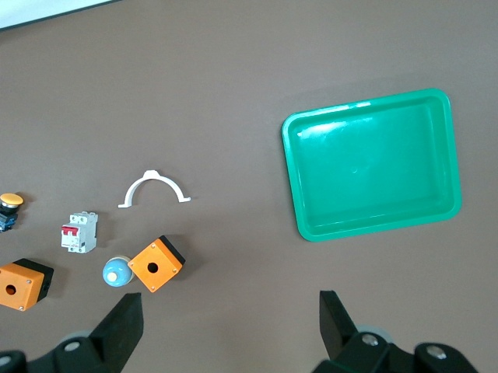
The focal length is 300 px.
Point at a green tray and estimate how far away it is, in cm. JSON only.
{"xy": [372, 165], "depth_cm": 62.4}
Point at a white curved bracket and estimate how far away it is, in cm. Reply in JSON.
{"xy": [151, 174], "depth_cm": 62.5}
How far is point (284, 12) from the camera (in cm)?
60.1
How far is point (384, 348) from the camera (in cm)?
10.0
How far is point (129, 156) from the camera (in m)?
0.637
